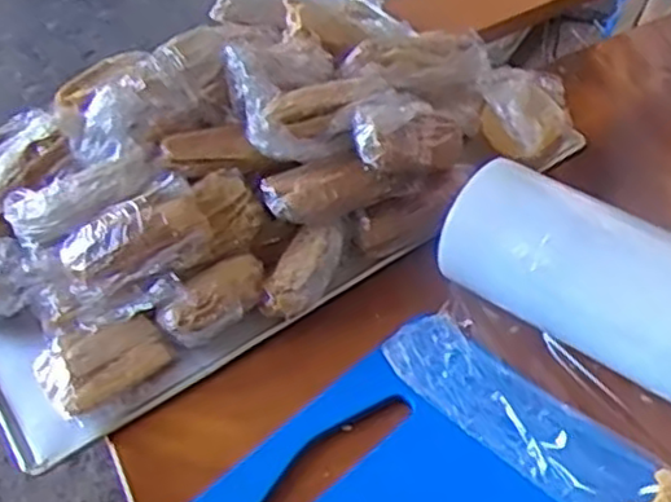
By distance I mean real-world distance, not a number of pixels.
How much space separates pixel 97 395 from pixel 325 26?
0.30 meters

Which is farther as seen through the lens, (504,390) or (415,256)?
(415,256)

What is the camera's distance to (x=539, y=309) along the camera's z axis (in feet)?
1.58

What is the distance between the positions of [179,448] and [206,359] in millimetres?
62

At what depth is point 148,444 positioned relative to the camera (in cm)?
48.2

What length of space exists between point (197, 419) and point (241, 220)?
0.13 m

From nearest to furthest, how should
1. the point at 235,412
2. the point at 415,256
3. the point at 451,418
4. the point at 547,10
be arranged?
the point at 451,418 < the point at 235,412 < the point at 415,256 < the point at 547,10

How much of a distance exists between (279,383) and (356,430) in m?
0.06

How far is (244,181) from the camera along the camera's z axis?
542mm

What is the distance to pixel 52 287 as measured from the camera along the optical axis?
1.696 ft

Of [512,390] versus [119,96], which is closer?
[512,390]

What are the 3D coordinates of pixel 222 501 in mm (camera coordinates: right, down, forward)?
(-61, 135, 446)

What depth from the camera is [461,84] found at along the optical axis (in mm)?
629

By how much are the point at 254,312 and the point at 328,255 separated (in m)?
0.06

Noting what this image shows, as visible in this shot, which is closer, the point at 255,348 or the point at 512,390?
the point at 512,390

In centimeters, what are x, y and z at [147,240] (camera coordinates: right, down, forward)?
(-11.4, -0.7, 50.1)

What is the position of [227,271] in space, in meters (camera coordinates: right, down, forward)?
(-0.068, 0.013, 0.523)

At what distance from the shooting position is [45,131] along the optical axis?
54.4 cm

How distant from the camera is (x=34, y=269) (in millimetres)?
528

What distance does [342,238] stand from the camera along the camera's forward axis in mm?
553

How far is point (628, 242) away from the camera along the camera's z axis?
450 millimetres

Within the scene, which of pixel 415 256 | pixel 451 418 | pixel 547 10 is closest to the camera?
pixel 451 418

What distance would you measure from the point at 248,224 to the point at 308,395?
11.9 cm
